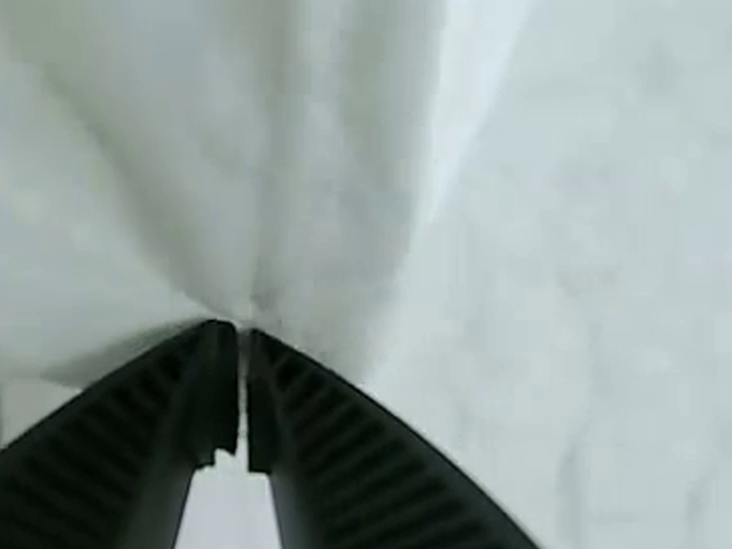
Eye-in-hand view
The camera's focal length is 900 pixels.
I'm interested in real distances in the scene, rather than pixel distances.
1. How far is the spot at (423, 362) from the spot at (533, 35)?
2.0 inches
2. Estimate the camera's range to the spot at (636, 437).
5.6 inches
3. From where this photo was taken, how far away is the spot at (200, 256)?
5.2 inches
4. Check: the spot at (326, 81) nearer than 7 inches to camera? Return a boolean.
true
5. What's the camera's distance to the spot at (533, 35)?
5.0 inches
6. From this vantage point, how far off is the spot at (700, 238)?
5.4 inches
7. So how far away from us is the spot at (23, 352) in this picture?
5.2 inches
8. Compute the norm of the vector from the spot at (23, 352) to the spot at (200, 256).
1.2 inches
